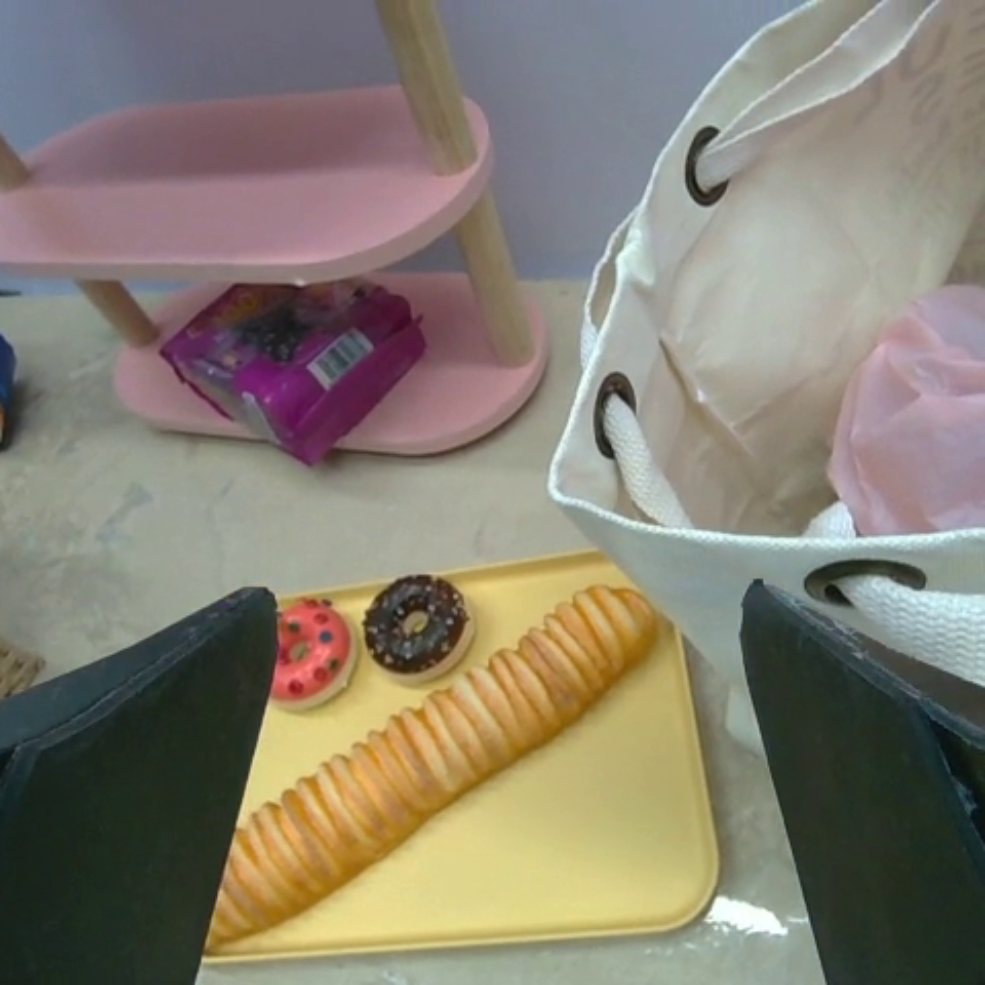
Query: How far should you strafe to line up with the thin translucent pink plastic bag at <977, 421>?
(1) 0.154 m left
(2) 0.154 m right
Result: (2) 0.154 m right
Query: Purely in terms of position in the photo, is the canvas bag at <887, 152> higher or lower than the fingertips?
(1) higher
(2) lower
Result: (1) higher
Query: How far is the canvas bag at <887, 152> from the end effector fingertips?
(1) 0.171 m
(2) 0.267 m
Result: (2) 0.267 m
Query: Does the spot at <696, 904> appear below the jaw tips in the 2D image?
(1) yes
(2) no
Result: (1) yes
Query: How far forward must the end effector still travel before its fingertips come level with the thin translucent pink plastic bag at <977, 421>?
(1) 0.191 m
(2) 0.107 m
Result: (2) 0.107 m
